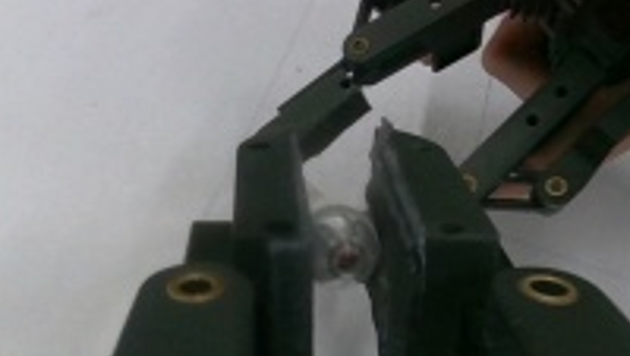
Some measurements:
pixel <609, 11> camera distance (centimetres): 18.1
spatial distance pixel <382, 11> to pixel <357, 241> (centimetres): 12.4
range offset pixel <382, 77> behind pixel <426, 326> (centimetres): 11.7
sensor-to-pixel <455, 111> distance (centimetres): 31.4
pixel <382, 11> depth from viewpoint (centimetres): 21.4
